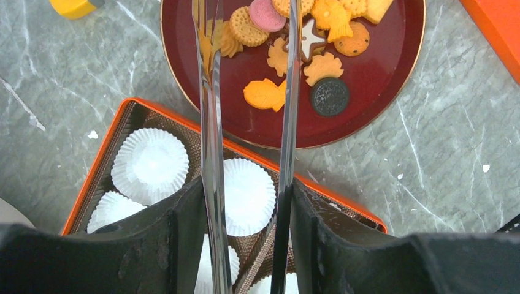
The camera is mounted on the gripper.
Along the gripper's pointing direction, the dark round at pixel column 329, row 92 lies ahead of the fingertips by 16.3 centimeters.
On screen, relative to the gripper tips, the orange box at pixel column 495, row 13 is higher.
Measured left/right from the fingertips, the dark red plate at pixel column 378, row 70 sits 14.9 centimeters to the right.
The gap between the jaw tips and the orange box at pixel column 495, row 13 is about 37.7 centimeters.
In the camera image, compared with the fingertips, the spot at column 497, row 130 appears higher.
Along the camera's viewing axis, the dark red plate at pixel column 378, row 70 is 32.2 centimeters out.
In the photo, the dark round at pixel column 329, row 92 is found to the right of the gripper.
